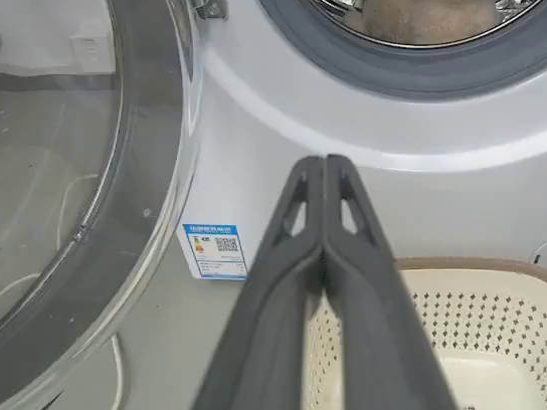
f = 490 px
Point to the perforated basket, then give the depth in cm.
544,322, 51 cm

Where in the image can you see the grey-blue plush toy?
I can't answer that: there isn't a grey-blue plush toy in the photo.

